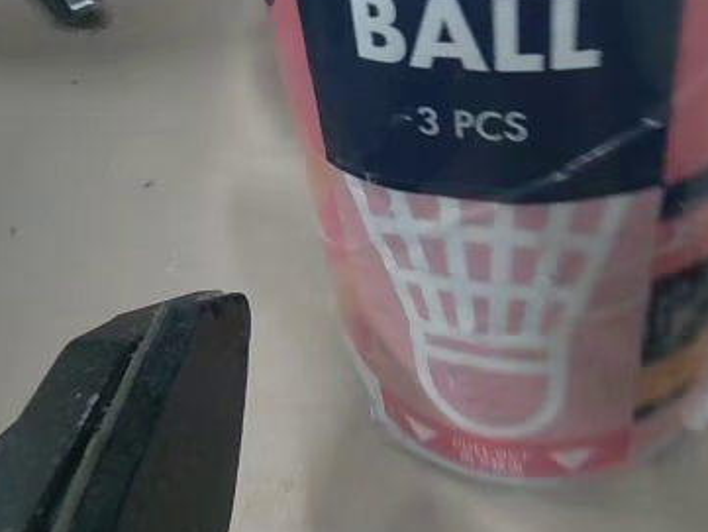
**I need to know which is nearer the camera, the point at (165,370) or the point at (359,348).**
The point at (165,370)

**Which one is farther, camera-wise: the point at (495,377) or the point at (357,53)?**
The point at (495,377)

**how far between the point at (357,53) and the point at (587,169)**
2.6 cm

**Guess how far the point at (252,203) is from the lens.**
17.4 cm

**What's the distance between the point at (165,370) and the point at (495,377)?**
4.5 cm

**what is distance of the point at (587,169) to the camera**
7.7 cm

